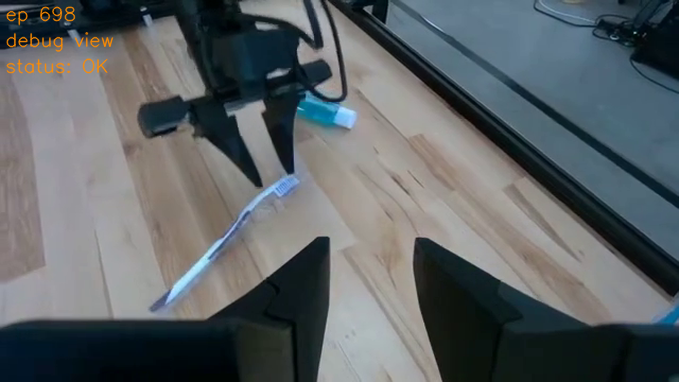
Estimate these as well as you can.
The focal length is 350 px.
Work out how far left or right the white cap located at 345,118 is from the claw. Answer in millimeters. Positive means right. -4
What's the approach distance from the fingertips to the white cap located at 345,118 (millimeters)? 337
